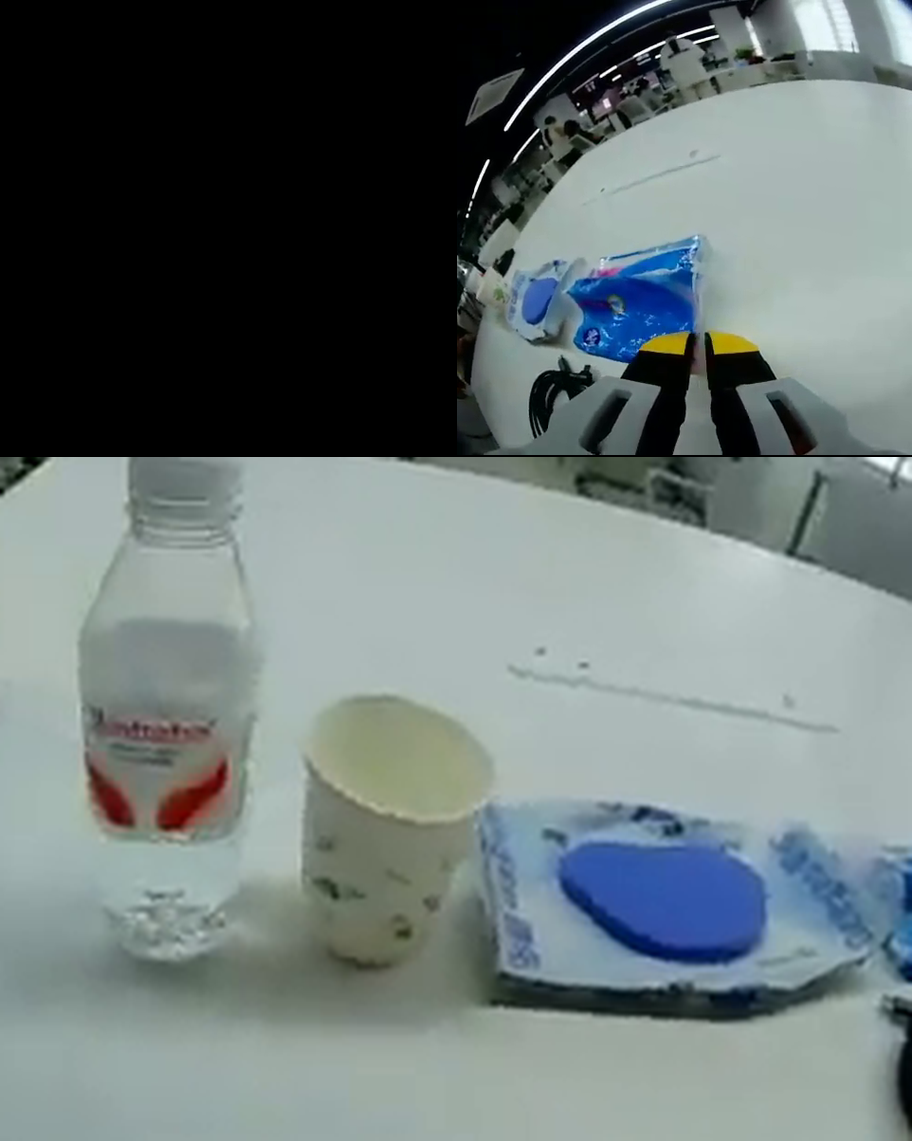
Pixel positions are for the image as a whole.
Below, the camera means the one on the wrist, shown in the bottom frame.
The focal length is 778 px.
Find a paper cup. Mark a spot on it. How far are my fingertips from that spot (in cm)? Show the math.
Where the fingertips would meet: pixel (426, 1134), depth: about 12.4 cm
Paper cup: pixel (395, 826), depth: about 24.0 cm
Forward = object depth - fingertip depth = 24.0 - 12.4 = 11.6 cm
Right of the fingertips: about -1.2 cm
Down from the fingertips: about -5.3 cm
Straight-line distance = sqrt(forward^2 + right^2 + down^2) = sqrt(11.6^2 + (-1.2)^2 + (-5.3)^2) = 12.8 cm
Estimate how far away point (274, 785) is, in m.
0.368
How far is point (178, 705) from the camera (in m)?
0.205
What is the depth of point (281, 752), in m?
0.390
